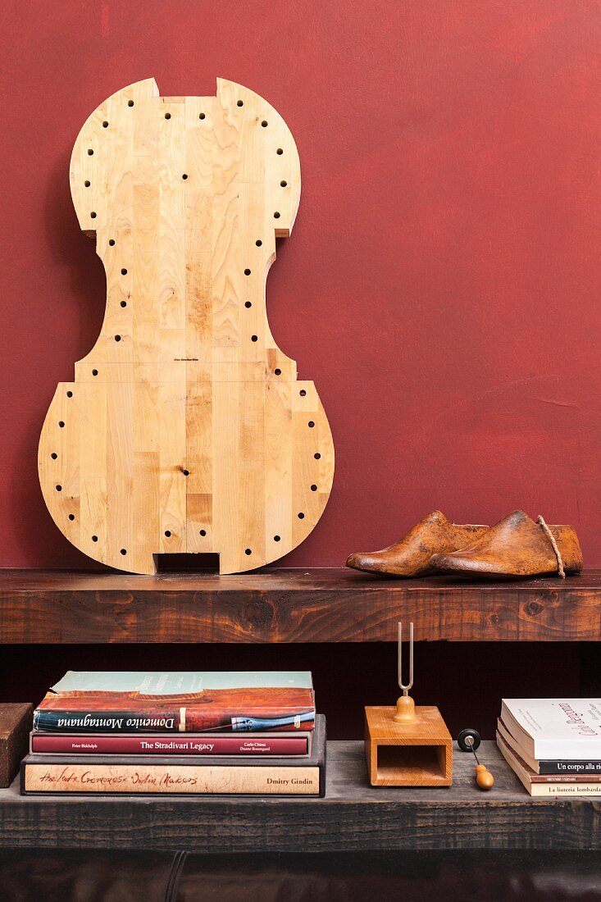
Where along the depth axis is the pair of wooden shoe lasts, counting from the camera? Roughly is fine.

1.6 m

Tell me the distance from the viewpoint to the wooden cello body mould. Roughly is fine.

1.8 m

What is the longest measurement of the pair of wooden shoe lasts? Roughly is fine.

0.3 m

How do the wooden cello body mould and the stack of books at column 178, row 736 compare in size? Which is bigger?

the wooden cello body mould

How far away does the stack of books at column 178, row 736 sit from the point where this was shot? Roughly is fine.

1.5 m

